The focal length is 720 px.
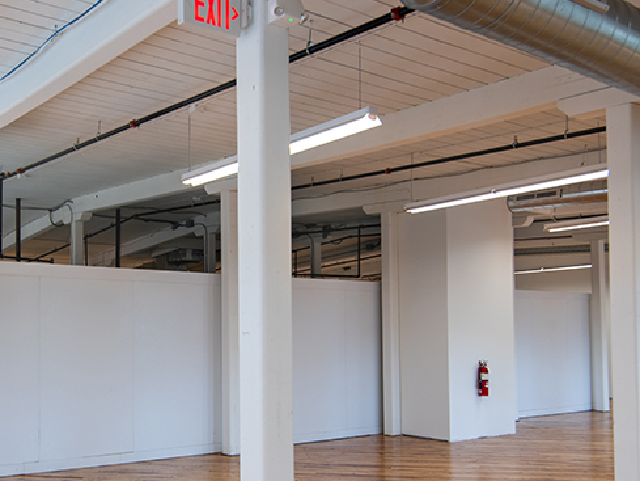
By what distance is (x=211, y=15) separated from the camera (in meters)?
3.33

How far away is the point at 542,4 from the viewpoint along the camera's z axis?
3.60 meters

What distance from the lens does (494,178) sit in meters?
9.41

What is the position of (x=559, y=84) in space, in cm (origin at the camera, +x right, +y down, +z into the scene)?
(181, -118, 625)

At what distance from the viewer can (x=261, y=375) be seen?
316 centimetres

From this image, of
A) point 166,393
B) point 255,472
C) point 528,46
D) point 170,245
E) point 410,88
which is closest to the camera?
point 255,472

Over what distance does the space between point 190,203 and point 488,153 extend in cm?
463

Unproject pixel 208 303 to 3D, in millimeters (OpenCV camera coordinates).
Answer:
(-1447, 812, 9034)

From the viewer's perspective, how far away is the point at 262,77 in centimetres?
338

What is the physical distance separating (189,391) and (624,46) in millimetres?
6213

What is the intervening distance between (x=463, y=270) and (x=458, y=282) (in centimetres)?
20

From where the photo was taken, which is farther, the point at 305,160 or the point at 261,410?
the point at 305,160

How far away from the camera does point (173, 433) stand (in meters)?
8.42

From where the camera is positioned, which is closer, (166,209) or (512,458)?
(512,458)

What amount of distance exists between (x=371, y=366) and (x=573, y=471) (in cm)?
330

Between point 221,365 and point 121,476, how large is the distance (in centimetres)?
211

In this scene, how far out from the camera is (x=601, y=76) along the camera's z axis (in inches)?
170

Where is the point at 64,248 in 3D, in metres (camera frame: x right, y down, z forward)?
(-5.67, 0.16, 15.26)

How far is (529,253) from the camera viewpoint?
1733 centimetres

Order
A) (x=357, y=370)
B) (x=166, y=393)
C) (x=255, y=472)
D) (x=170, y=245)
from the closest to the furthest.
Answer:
(x=255, y=472), (x=166, y=393), (x=357, y=370), (x=170, y=245)

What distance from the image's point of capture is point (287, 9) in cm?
344

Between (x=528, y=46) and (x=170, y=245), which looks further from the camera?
(x=170, y=245)

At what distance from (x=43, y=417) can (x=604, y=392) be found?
1166 cm
